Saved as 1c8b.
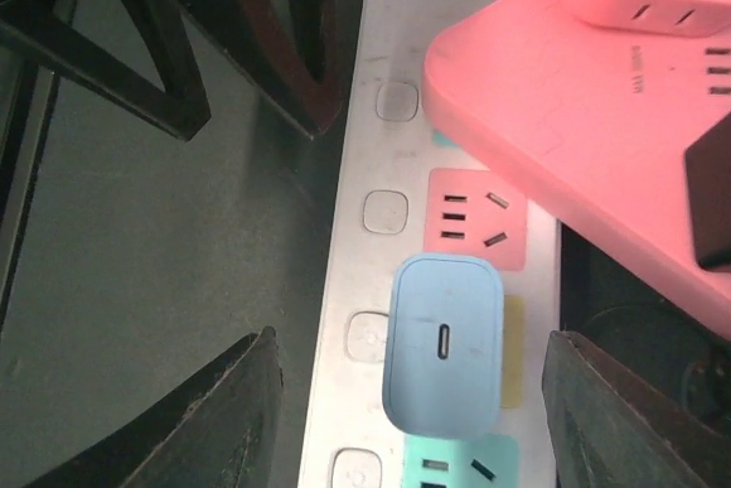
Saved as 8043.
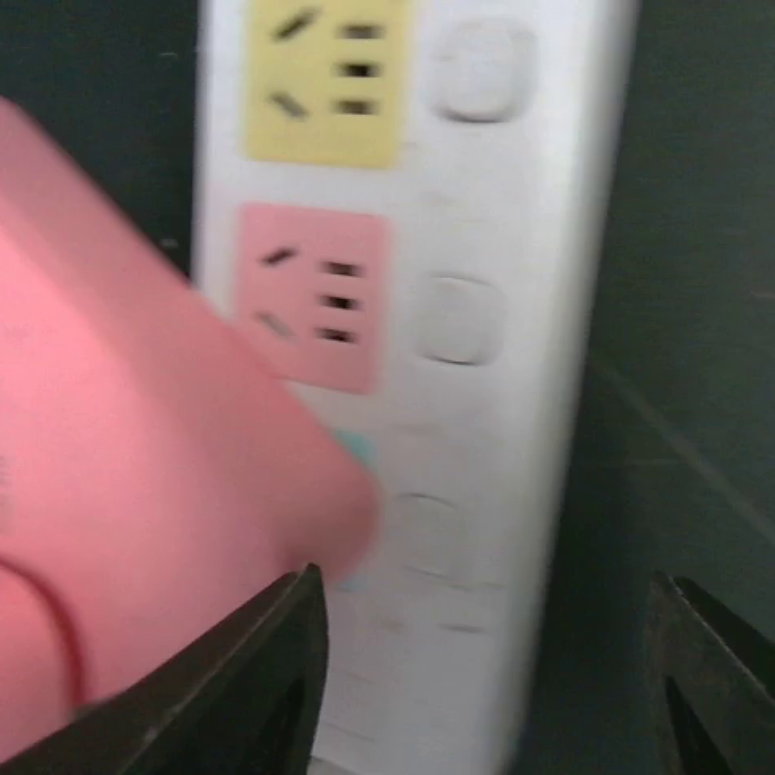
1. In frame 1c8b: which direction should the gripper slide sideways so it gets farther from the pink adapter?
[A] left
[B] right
[A] left
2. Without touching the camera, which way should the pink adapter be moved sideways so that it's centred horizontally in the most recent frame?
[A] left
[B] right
[B] right
